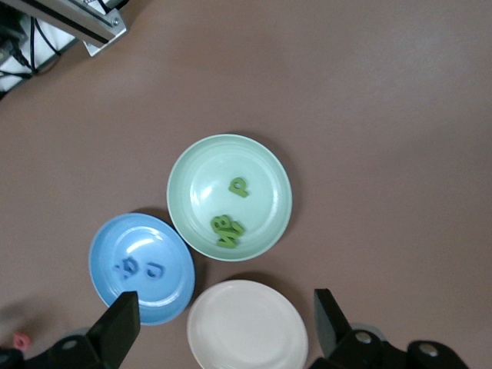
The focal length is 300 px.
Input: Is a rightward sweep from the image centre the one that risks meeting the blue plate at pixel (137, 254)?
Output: No
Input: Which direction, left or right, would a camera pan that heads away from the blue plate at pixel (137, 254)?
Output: Right
